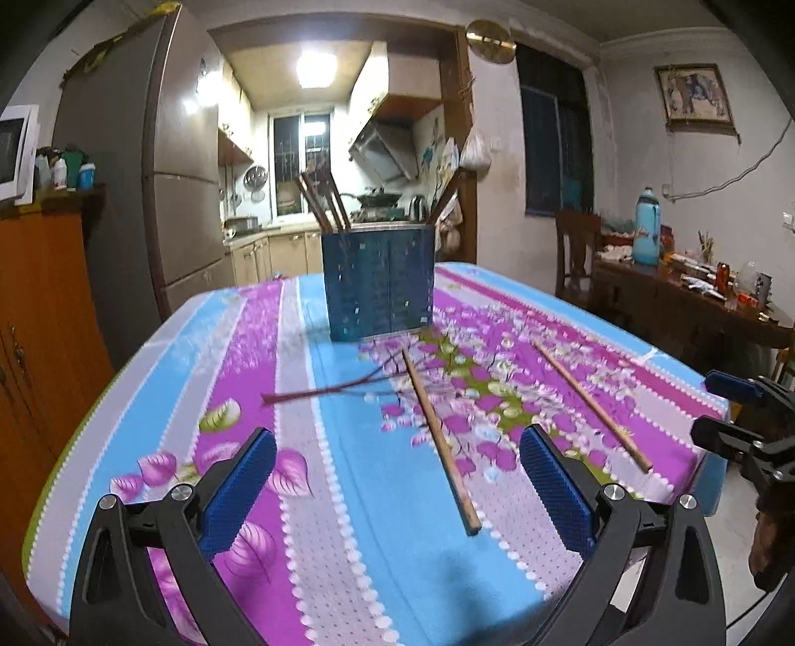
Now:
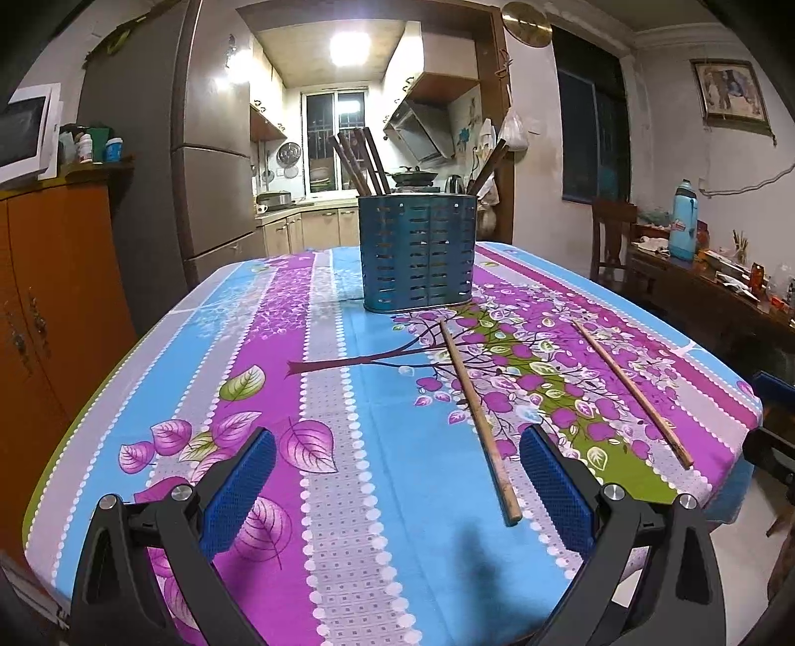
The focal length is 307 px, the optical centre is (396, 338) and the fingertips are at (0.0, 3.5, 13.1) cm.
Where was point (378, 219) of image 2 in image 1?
[340, 253]
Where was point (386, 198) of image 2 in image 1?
[346, 233]
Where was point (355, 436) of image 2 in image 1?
[327, 462]
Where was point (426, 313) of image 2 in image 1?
[389, 340]
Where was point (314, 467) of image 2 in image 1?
[291, 491]
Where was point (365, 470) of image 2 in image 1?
[337, 492]
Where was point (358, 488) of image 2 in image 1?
[333, 509]
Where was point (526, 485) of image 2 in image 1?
[487, 498]
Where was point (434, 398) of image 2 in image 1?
[397, 424]
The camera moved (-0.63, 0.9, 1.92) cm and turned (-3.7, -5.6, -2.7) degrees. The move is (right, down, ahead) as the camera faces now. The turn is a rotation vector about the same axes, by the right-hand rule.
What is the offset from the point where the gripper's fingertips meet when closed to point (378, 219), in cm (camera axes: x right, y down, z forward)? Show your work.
Same point in image 1: (340, 253)
Lens distortion: too large to triangulate
Depth by eye ≈ 32.0 cm
Right of the camera ≈ -2.0 cm
Down from the camera ≈ -13.1 cm
From the fingertips = (right, down, depth) - fingertips = (-2.0, -13.1, 32.0) - (0.0, 3.5, 13.1) = (-2.0, -16.6, 18.9) cm
If I closed now, would that point be between the fingertips? no
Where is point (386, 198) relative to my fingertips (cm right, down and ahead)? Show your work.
Same point in image 1: (346, 233)
Lens distortion: too large to triangulate
Depth by eye ≈ 30.4 cm
Right of the camera ≈ -1.1 cm
Down from the camera ≈ -15.0 cm
From the fingertips = (right, down, depth) - fingertips = (-1.1, -15.0, 30.4) - (0.0, 3.5, 13.1) = (-1.1, -18.5, 17.3) cm
If I closed now, would that point be between the fingertips? no
